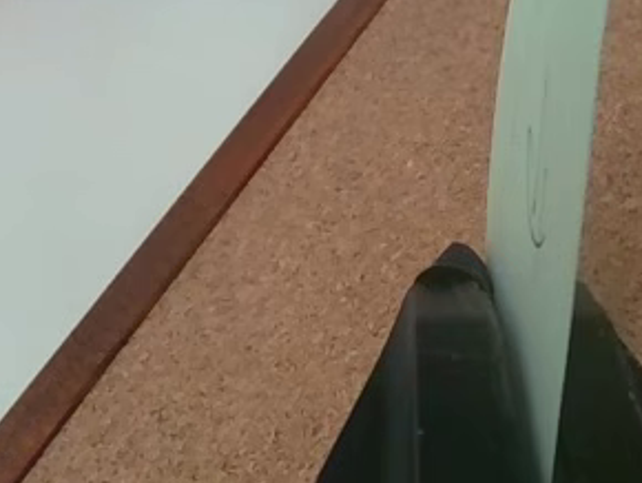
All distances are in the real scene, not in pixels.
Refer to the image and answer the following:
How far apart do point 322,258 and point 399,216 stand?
0.072 ft

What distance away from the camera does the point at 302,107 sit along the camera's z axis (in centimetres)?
26.9

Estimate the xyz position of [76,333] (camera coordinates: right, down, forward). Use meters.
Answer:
(-0.064, 0.024, 0.241)

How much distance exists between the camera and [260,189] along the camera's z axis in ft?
0.821

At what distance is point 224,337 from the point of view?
21.8 cm

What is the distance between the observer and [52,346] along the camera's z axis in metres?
0.258

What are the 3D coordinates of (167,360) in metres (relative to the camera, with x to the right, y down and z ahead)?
(-0.037, 0.029, 0.221)

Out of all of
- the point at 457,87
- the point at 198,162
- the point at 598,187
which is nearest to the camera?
the point at 598,187

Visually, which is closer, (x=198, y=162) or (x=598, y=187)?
(x=598, y=187)

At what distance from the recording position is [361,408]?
0.241 ft

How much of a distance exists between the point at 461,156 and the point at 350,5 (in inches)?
3.69

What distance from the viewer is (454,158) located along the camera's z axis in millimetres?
224

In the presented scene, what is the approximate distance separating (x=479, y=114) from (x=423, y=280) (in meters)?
0.151

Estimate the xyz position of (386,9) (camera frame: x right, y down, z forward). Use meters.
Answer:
(0.022, -0.076, 0.285)

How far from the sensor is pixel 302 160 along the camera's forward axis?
0.251m

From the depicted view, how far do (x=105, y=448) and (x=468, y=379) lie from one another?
6.22 inches

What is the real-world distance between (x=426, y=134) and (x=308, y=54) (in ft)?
0.217

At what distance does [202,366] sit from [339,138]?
0.077 m

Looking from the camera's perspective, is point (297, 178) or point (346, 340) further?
point (297, 178)

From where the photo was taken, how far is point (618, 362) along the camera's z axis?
71 millimetres

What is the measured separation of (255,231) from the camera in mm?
239

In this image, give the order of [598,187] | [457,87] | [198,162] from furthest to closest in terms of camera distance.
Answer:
[198,162] > [457,87] > [598,187]
